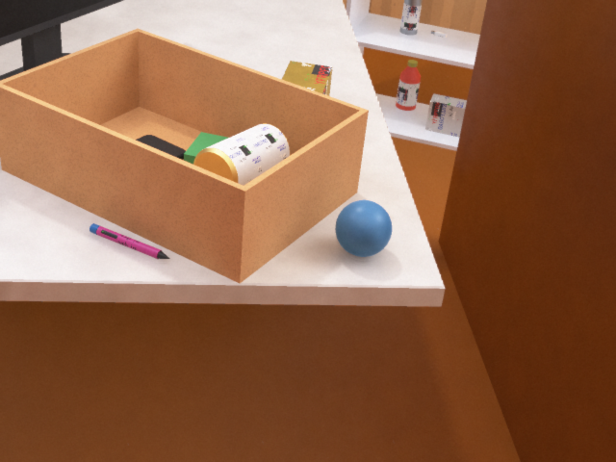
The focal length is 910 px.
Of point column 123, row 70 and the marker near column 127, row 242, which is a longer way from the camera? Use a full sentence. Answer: In this photo, of point column 123, row 70 and the marker near column 127, row 242, the more distant one is point column 123, row 70.
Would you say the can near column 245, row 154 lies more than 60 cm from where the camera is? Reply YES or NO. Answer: YES
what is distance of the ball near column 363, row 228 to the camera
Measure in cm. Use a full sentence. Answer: The distance between the lens and the ball near column 363, row 228 is 103.5 cm.
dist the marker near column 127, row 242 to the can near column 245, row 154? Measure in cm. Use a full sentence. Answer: Taking depth into account, the marker near column 127, row 242 and the can near column 245, row 154 are 17.4 cm apart.
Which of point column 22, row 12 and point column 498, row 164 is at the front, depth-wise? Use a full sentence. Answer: The nearer to the camera, of point column 22, row 12 and point column 498, row 164, is point column 22, row 12.
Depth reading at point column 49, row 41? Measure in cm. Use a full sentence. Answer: The camera sees point column 49, row 41 at a depth of 133.3 cm.
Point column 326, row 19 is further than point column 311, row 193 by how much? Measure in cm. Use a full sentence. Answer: With point column 311, row 193 set to zero depth, point column 326, row 19 sits at 64.6 cm.
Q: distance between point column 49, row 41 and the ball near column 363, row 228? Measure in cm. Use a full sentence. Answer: As the crow flies, point column 49, row 41 to the ball near column 363, row 228 is 59.9 cm.
